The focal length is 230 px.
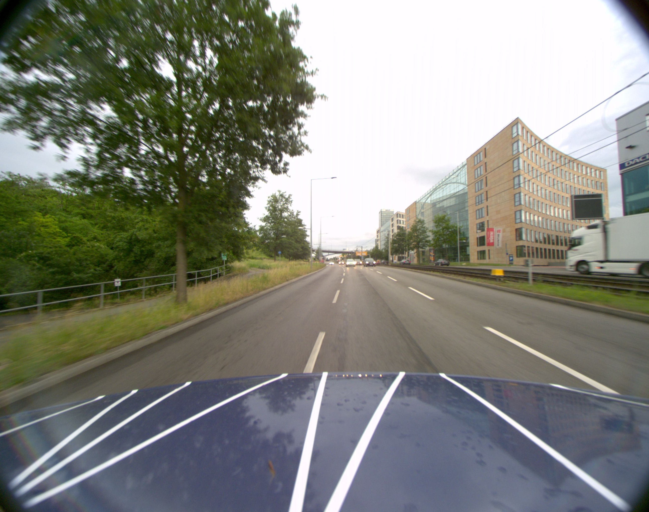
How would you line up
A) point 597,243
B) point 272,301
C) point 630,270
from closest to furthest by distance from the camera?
point 272,301 → point 630,270 → point 597,243

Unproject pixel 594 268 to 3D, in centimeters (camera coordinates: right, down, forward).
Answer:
(1933, 74, 1640)

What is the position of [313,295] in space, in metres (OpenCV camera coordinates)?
(-0.55, 1.64, 10.24)

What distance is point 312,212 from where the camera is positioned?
28044mm

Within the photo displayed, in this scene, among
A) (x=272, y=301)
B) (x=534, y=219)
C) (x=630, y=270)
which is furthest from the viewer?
(x=534, y=219)

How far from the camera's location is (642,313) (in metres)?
5.01

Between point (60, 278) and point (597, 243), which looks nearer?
point (597, 243)

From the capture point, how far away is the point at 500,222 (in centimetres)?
4922

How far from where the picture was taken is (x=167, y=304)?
23.9ft

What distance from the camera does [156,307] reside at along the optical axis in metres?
7.05

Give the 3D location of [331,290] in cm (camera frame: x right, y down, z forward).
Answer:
(28, 159, 1122)

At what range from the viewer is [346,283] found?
14.0 m

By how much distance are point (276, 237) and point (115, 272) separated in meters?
27.2

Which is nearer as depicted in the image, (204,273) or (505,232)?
(204,273)

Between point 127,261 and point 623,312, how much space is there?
103 ft

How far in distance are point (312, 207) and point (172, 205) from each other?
21.4 meters

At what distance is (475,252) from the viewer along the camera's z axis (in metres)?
58.2

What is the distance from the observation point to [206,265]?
18.9 m

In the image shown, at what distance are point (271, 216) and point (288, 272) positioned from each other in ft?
88.6

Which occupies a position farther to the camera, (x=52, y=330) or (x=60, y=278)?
(x=60, y=278)

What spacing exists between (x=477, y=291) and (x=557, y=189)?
233 ft

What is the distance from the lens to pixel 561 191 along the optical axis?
56.7 meters

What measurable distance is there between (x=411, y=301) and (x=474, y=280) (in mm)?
6914
